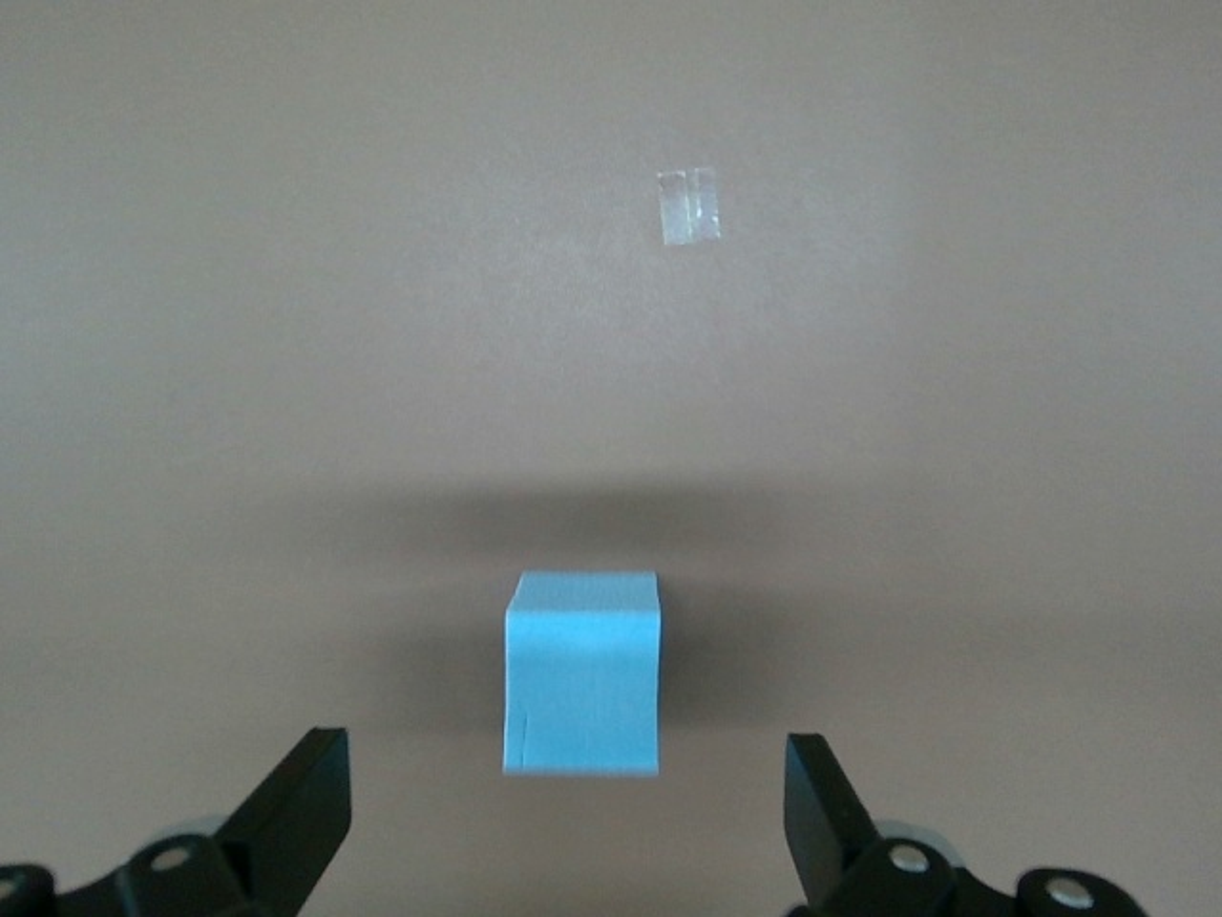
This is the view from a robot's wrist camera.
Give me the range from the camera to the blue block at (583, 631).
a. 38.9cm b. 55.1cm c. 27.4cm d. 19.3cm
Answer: c
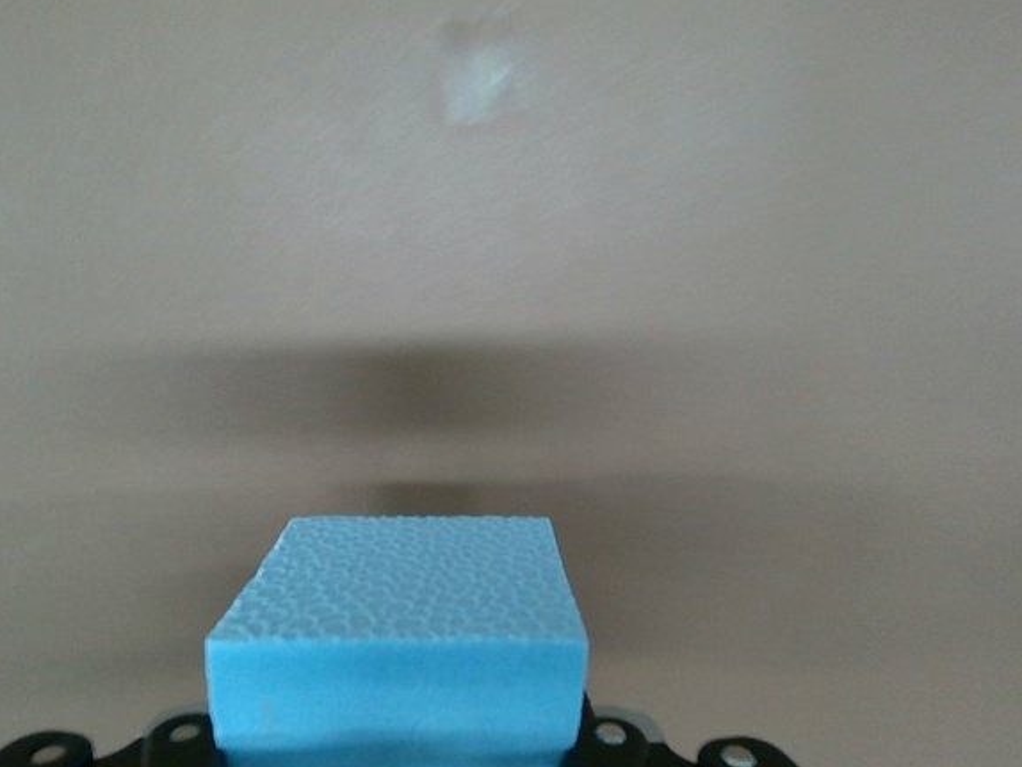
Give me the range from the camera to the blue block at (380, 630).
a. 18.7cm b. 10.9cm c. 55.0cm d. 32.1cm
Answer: b
